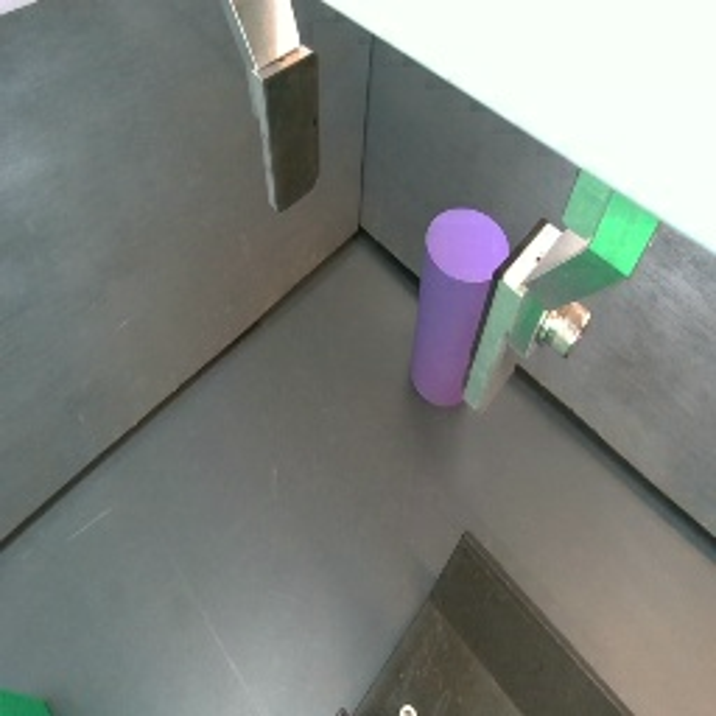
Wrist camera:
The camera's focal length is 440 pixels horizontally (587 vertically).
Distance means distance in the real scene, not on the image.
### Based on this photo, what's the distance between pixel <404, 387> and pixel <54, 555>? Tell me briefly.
Roughly 0.253 m.

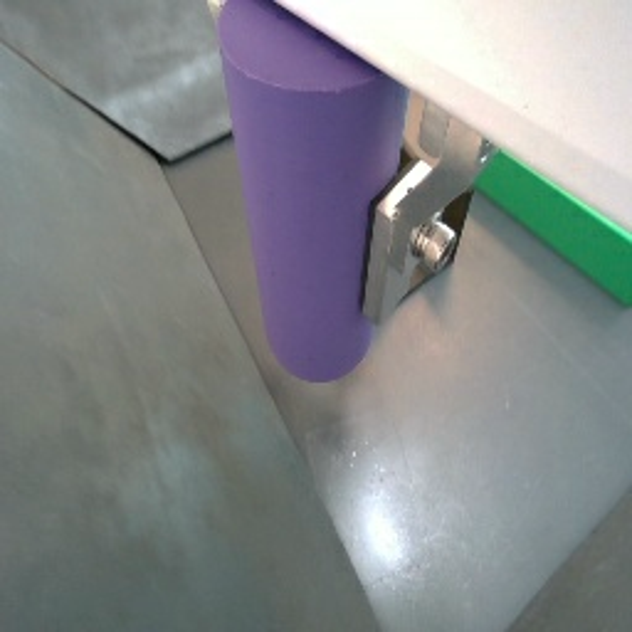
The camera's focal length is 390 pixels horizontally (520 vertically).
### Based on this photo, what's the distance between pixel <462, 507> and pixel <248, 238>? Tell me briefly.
Roughly 0.295 m.

